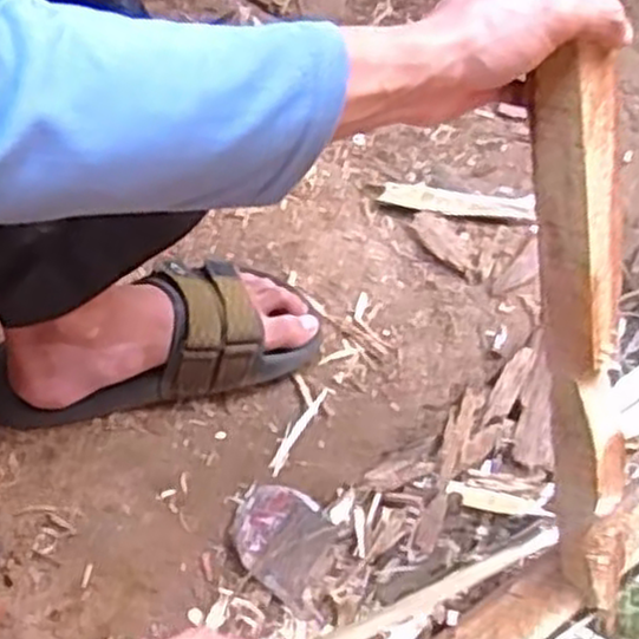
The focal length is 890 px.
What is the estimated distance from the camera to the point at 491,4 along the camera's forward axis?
0.46 meters

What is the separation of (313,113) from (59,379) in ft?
1.06

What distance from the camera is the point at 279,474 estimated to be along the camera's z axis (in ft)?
2.35

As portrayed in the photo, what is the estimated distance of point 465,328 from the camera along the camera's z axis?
0.77 metres

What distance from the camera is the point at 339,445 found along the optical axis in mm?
726

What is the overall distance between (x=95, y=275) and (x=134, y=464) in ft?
0.57

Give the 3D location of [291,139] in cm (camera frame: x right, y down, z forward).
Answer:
(-1.4, -8.4, 42.2)

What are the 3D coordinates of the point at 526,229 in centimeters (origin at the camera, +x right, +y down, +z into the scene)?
(18.0, -7.9, 81.4)

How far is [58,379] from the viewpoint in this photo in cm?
64.3

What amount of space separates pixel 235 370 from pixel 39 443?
162 millimetres

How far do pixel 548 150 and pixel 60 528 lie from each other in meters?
0.43

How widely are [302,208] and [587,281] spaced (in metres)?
0.31

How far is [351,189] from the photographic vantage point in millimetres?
828

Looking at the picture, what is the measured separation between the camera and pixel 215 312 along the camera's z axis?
67.2cm

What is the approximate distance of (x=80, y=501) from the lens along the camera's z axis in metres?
0.66

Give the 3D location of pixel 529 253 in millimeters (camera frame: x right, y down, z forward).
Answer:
(181, -57, 805)

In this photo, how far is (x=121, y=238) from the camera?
0.55 metres
